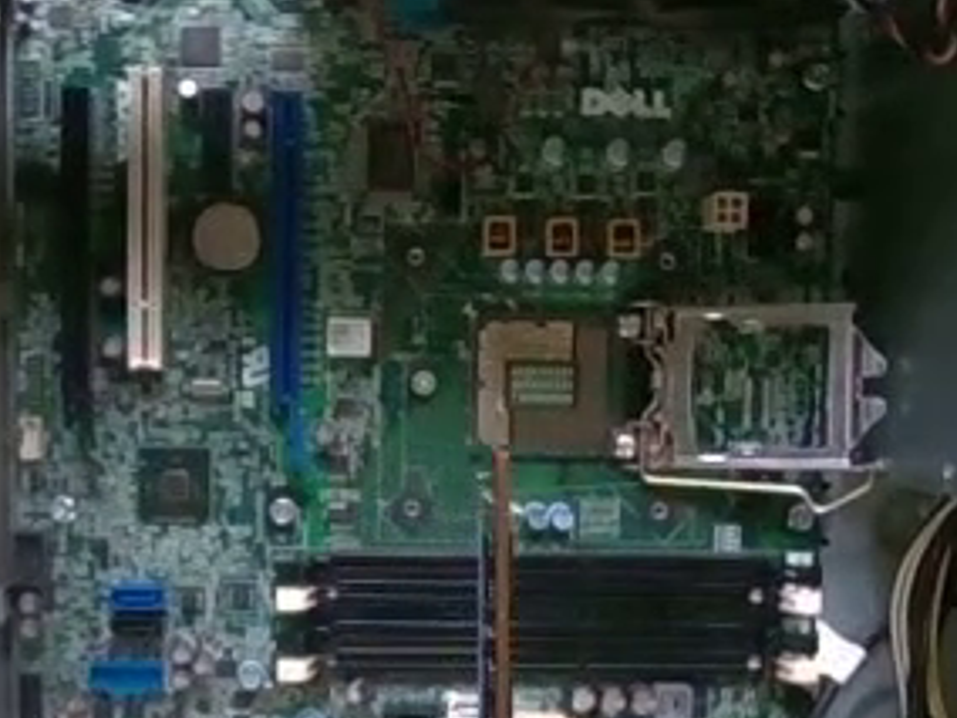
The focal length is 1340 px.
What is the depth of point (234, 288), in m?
0.40
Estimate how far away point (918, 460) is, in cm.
35.4
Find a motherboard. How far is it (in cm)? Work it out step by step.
Pixel: (342, 254)
Edges: (14, 362), (850, 372)
Size in the image = √((850 - 14)² + (372 - 362)²) = 836 px
Real size ≈ 24.3 cm
Depth = focal length × real size / size in the image = 1340 × 24.3 / 836 = 38.9 cm
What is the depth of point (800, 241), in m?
0.39
